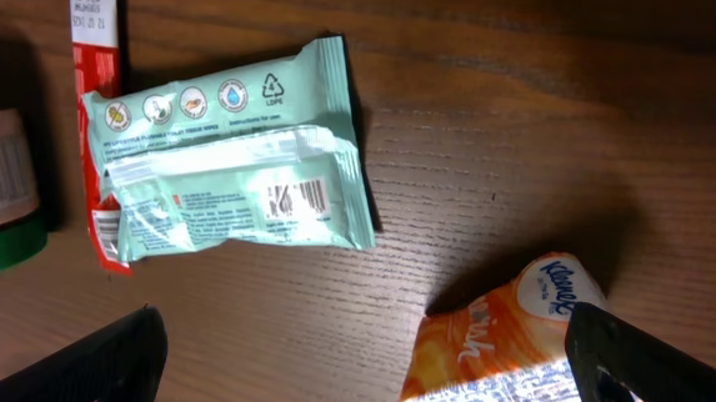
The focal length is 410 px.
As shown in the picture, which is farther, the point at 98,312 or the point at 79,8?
the point at 98,312

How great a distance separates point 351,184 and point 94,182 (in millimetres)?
138

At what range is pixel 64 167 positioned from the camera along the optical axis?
230mm

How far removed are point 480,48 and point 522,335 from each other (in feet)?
0.33

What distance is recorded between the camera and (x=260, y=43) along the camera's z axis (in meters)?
0.17

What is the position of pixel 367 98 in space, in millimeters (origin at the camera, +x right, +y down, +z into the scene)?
(4, -42, 163)

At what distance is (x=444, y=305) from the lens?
179 mm

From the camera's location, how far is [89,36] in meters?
0.19

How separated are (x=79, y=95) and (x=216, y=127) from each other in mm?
89

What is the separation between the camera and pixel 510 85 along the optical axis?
145 millimetres

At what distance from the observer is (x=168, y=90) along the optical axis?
0.17m

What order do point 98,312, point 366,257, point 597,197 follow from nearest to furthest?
1. point 597,197
2. point 366,257
3. point 98,312

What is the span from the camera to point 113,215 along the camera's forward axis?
0.21m

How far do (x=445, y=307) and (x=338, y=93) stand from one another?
10.3 centimetres

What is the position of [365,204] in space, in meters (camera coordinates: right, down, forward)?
(0.003, 0.001, 0.171)

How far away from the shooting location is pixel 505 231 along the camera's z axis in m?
0.16

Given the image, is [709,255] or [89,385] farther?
[709,255]

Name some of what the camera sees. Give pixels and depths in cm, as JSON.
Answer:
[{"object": "teal packet", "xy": [231, 164], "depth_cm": 16.8}, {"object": "red stick sachet", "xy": [94, 46], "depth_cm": 19.0}, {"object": "orange tissue pack", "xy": [512, 338], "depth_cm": 12.8}]
